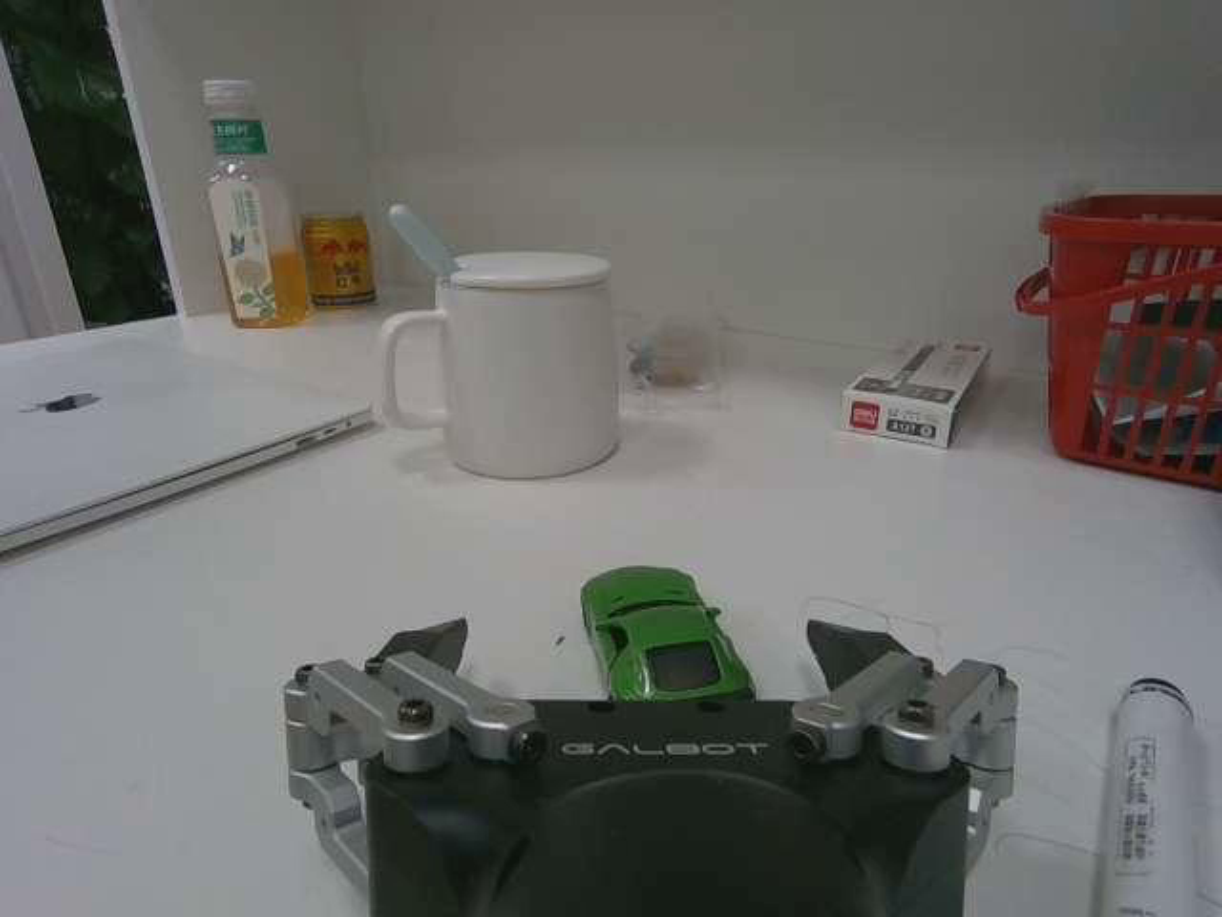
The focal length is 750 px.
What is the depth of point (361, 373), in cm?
53.2
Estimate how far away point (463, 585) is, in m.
0.273
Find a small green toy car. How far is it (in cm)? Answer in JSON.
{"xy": [663, 637], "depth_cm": 20.4}
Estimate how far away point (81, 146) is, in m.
2.143
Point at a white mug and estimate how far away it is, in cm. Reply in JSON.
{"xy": [520, 362], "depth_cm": 33.7}
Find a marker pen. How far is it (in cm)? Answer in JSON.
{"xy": [1150, 791], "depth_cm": 16.8}
